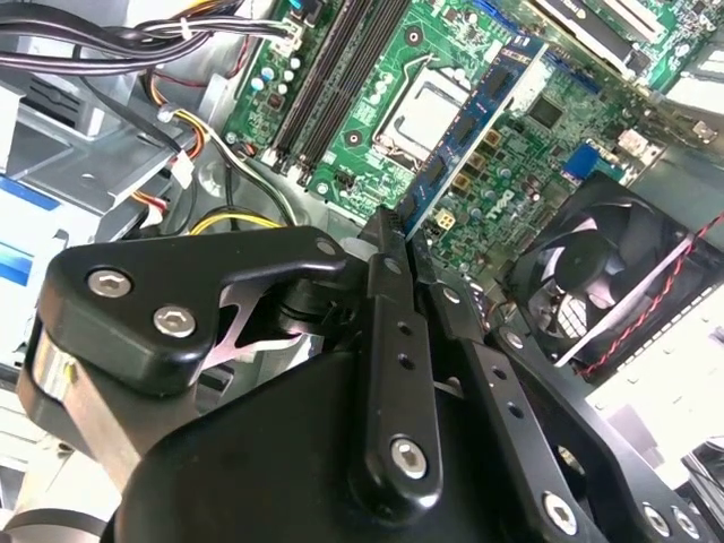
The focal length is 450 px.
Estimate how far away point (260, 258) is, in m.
0.101
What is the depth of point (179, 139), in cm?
28.1
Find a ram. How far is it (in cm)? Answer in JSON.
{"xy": [475, 113], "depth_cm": 15.4}
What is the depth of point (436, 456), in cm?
6.8
